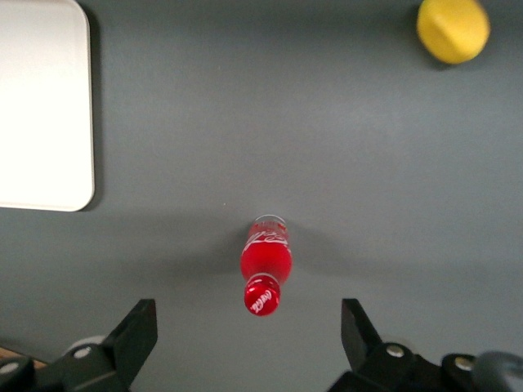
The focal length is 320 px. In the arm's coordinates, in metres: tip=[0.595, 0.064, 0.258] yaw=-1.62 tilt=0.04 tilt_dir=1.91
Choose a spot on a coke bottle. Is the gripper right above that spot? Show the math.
Coke bottle: at (265, 273)
Going straight down, the gripper lands at: (265, 208)
Offset right in the image ≈ 0.005 m
Offset up in the image ≈ -0.026 m
Image right, in the arm's axes = (cos(yaw), sin(yaw)) = (cos(-1.62), sin(-1.62)) = (-0.049, -0.999)
Image up, in the arm's axes = (-sin(yaw), cos(yaw)) = (0.999, -0.049)
Move = offset right × image right + offset up × image up = 0.005 × (-0.049, -0.999) + (-0.026) × (0.999, -0.049) = (-0.026, -0.004) m
New position = tip + move = (0.595, 0.064) + (-0.026, -0.004) = (0.569, 0.060) m
Distance to move = √((-0.026)² + (-0.004)²) = 0.026 m
Lined up (within 0.02 m)? 0.026 ≥ 0.02, so no
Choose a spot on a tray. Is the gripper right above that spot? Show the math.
Tray: at (46, 103)
Going straight down, the gripper lands at: (265, 208)
Offset right in the image ≈ -0.280 m
Offset up in the image ≈ 0.142 m
Image right, in the arm's axes = (cos(yaw), sin(yaw)) = (cos(-1.62), sin(-1.62)) = (-0.049, -0.999)
Image up, in the arm's axes = (-sin(yaw), cos(yaw)) = (0.999, -0.049)
Move = offset right × image right + offset up × image up = -0.280 × (-0.049, -0.999) + 0.142 × (0.999, -0.049) = (0.156, 0.273) m
New position = tip + move = (0.595, 0.064) + (0.156, 0.273) = (0.751, 0.337) m
Distance to move = √(0.156² + 0.273²) = 0.314 m
Lined up (within 0.02 m)? 0.314 ≥ 0.02, so no
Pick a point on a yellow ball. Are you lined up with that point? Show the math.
Yellow ball: at (453, 28)
Going straight down, the gripper lands at: (265, 208)
Offset right in the image ≈ 0.205 m
Offset up in the image ≈ 0.201 m
Image right, in the arm's axes = (cos(yaw), sin(yaw)) = (cos(-1.62), sin(-1.62)) = (-0.049, -0.999)
Image up, in the arm's axes = (-sin(yaw), cos(yaw)) = (0.999, -0.049)
Move = offset right × image right + offset up × image up = 0.205 × (-0.049, -0.999) + 0.201 × (0.999, -0.049) = (0.191, -0.215) m
New position = tip + move = (0.595, 0.064) + (0.191, -0.215) = (0.786, -0.151) m
Distance to move = √(0.191² + (-0.215)²) = 0.288 m
Lined up (within 0.02 m)? 0.288 ≥ 0.02, so no
